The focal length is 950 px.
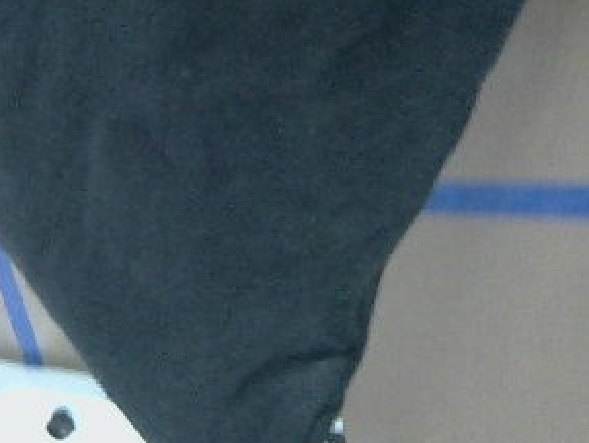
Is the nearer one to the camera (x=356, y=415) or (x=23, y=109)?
(x=23, y=109)

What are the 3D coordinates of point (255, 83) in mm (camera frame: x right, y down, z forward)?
(-10, -35, 238)

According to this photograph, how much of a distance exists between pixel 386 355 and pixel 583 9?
118mm

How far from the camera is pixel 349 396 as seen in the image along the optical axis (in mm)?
300

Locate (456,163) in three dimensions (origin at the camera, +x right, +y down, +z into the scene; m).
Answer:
(0.041, -0.015, 0.248)

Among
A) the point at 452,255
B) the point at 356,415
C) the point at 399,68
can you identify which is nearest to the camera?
the point at 399,68

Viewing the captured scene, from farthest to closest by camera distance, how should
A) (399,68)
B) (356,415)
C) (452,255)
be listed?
(356,415) → (452,255) → (399,68)

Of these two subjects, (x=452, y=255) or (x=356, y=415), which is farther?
(x=356, y=415)

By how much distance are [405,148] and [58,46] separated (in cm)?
10.1

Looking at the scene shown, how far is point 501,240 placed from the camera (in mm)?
253

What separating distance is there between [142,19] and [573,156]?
113 mm

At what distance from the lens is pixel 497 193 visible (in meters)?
0.247

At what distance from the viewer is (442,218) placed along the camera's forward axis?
0.257 m

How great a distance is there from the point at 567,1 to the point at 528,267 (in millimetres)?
71

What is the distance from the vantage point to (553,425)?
27.4cm

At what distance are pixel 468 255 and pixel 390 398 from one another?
5.8 cm

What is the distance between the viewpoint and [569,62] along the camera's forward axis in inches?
8.82

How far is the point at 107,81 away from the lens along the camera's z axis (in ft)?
0.832

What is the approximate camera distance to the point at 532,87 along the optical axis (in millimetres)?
230

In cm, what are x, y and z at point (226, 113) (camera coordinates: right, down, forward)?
(-1.7, -2.8, 24.2)

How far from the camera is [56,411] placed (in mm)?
349

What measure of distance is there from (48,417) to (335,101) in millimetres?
186
